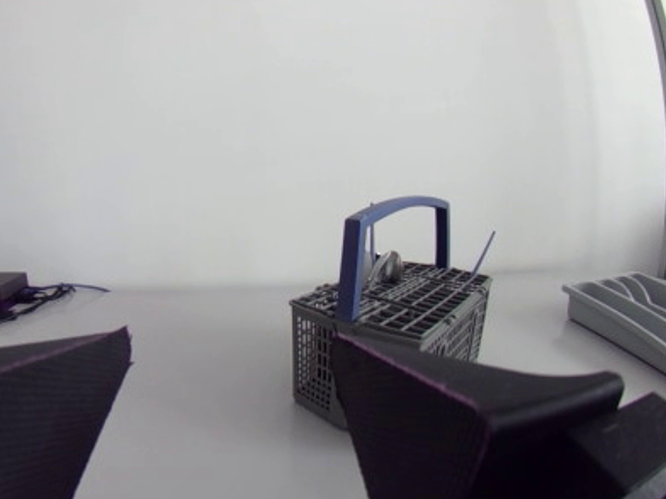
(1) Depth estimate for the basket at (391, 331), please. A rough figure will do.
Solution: Around 0.32 m.
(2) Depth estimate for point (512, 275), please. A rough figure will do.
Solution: Around 0.88 m.
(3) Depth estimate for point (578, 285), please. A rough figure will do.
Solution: Around 0.61 m.
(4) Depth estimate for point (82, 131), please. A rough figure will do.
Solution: Around 0.66 m.
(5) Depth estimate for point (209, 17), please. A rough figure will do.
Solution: Around 0.66 m.
